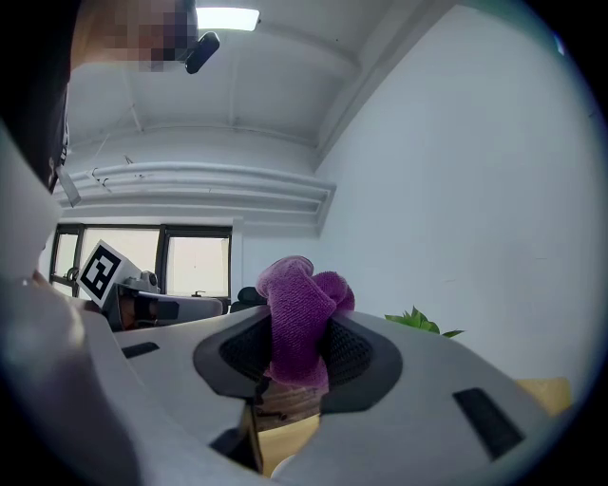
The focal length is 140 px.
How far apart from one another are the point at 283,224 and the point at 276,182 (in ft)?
1.85

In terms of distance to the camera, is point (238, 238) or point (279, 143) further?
point (279, 143)

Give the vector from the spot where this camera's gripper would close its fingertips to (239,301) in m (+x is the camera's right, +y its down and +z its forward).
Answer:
(-0.594, 0.561, 1.153)

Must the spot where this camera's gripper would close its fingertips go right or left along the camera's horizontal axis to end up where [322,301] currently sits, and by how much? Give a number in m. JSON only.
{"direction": "right", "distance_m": 0.020}

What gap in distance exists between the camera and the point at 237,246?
1.49 m

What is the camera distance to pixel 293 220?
184.9 cm

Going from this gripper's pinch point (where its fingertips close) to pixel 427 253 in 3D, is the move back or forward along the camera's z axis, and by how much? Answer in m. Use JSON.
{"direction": "forward", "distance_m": 0.539}

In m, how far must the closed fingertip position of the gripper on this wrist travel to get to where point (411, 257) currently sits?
0.93

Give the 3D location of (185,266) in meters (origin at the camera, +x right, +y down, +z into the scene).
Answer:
(-1.464, 0.351, 1.495)

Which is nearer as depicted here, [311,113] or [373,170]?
[373,170]

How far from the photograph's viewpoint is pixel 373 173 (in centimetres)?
99.8

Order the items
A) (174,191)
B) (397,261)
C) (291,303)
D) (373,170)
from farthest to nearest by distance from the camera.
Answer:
(174,191), (373,170), (397,261), (291,303)

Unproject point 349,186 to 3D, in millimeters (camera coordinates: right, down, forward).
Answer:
(457, -502, 1288)

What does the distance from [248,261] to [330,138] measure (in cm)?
202.3

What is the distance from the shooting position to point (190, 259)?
60.44 inches

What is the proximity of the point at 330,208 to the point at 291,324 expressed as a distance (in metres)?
1.62

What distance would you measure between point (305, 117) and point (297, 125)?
188 millimetres

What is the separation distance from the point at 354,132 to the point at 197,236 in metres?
2.16

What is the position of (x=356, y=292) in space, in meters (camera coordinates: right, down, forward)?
(0.495, 0.489, 1.186)

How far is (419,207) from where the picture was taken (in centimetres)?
68.8

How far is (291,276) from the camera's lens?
0.301 feet

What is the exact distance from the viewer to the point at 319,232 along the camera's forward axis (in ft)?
6.05

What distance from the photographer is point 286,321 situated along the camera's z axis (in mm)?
77

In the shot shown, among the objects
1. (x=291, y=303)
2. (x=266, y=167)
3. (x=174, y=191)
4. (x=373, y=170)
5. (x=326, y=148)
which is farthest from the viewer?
(x=326, y=148)

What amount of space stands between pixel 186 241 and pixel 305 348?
6.904 ft

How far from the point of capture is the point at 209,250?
65.06 inches

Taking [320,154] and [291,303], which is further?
[320,154]
